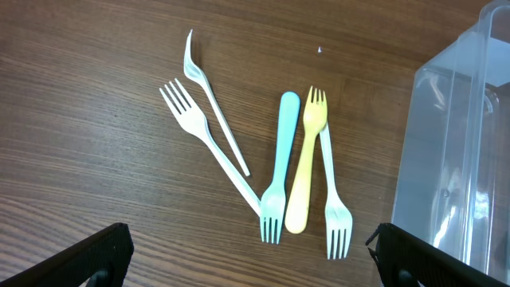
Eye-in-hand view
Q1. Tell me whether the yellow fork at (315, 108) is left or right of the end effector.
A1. right

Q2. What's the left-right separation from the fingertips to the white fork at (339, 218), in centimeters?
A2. 8.5 centimetres right

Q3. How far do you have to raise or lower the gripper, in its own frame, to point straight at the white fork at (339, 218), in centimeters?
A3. 11.0 centimetres down

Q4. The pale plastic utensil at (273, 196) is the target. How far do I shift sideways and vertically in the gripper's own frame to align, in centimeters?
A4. 1.9 centimetres right, 9.0 centimetres down

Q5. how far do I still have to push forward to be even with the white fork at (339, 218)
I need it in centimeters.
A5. 13.1 centimetres

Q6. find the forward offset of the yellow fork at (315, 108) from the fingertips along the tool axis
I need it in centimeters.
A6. 20.1 centimetres

